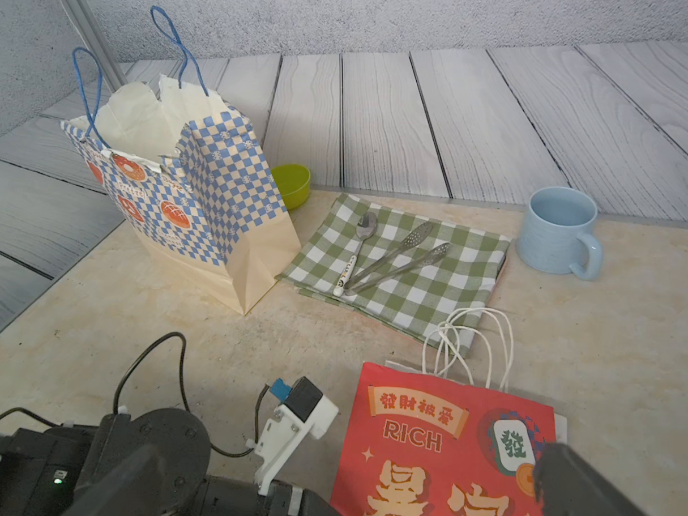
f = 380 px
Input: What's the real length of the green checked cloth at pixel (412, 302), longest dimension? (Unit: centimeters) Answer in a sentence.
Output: The real-world length of the green checked cloth at pixel (412, 302) comes to approximately 29.8cm.
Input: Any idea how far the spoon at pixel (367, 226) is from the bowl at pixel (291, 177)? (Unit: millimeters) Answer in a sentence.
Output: The actual distance between the spoon at pixel (367, 226) and the bowl at pixel (291, 177) is close to 215mm.
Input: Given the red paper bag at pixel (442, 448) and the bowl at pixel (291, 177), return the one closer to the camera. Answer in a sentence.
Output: Of the red paper bag at pixel (442, 448) and the bowl at pixel (291, 177), the one in front from the camera's view is the red paper bag.
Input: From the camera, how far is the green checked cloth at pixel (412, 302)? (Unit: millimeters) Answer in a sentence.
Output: The estimated depth of the green checked cloth at pixel (412, 302) from the camera is 529mm.
